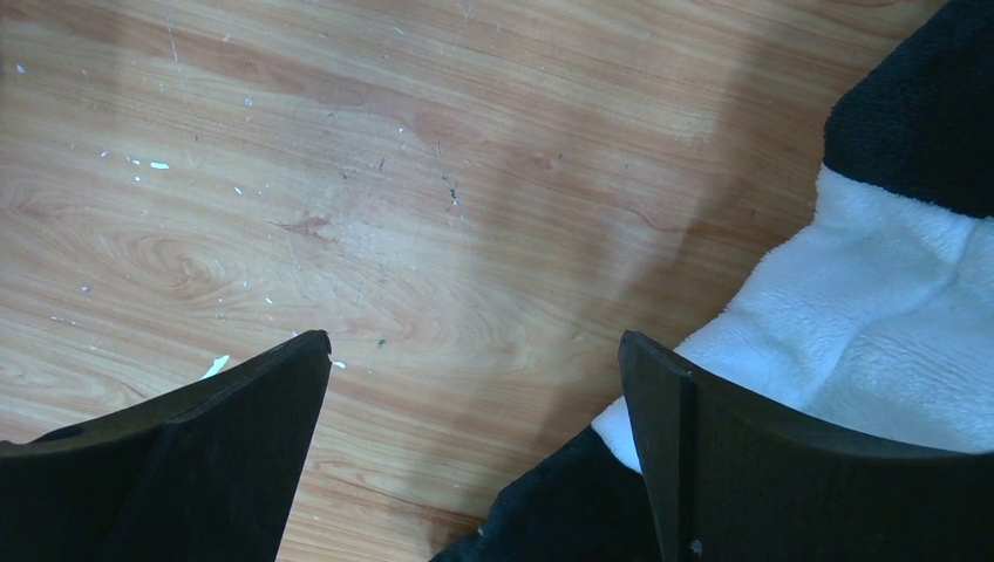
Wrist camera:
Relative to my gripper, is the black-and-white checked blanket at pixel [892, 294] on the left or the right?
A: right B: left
A
